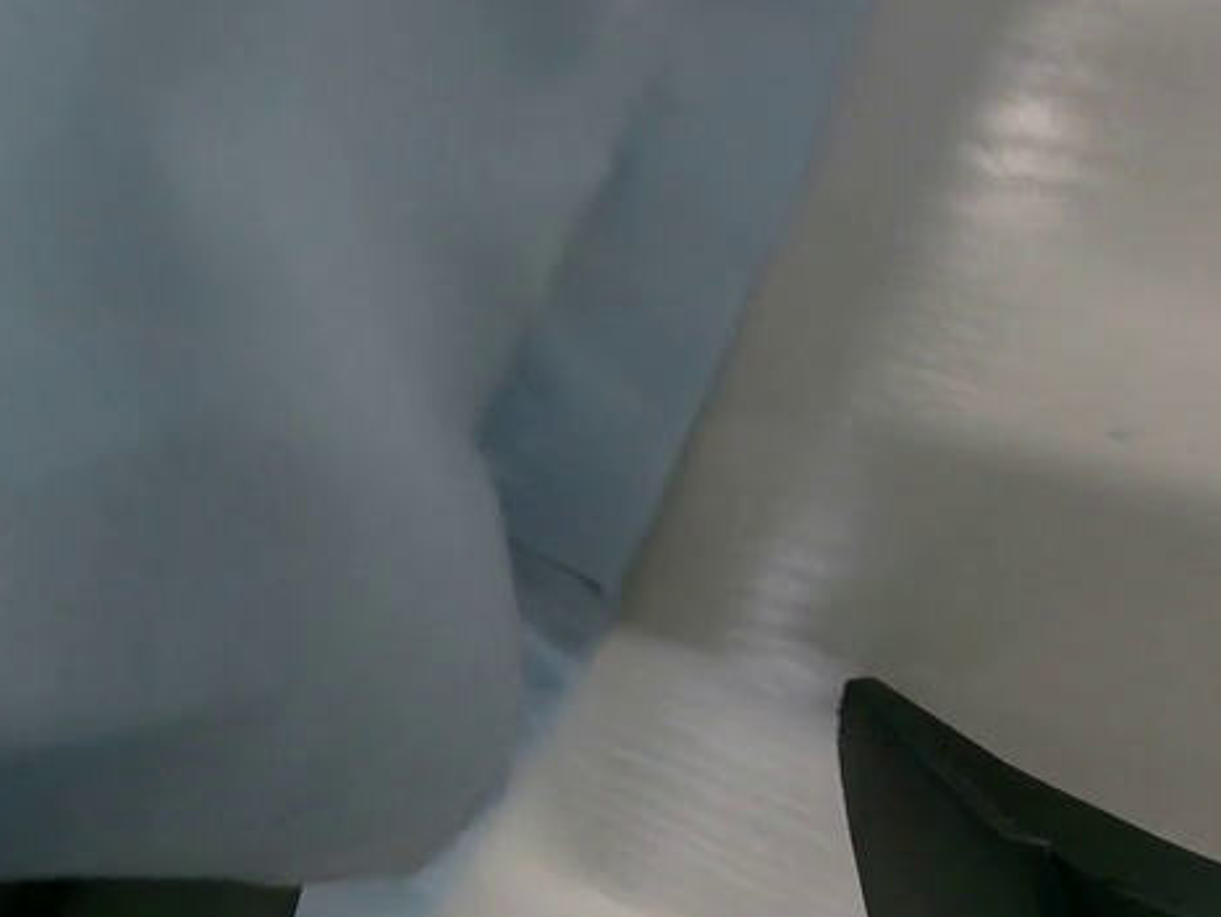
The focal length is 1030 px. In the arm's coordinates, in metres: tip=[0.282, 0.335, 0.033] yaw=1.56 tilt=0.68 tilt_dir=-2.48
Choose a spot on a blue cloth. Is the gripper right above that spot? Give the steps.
Blue cloth: pixel (619, 349)
Spot straight below the gripper: (624, 669)
Error right in the picture ~ 0.000 m
Error up in the picture ~ 0.049 m
Picture right, in the arm's axes = (cos(yaw), sin(yaw)) = (cos(1.56), sin(1.56)) = (0.011, 1.000)
Picture up, in the arm's axes = (-sin(yaw), cos(yaw)) = (-1.000, 0.011)
Move = error right * picture right + error up * picture up = 0.000 * (0.011, 1.000) + 0.049 * (-1.000, 0.011) = (-0.049, 0.001) m
Target = tip + move = (0.282, 0.335) + (-0.049, 0.001) = (0.233, 0.336) m
Distance to move = sqrt((-0.049)**2 + 0.001**2) = 0.049 m
Lined up (within 0.02 m)? 0.049 >= 0.02, so no
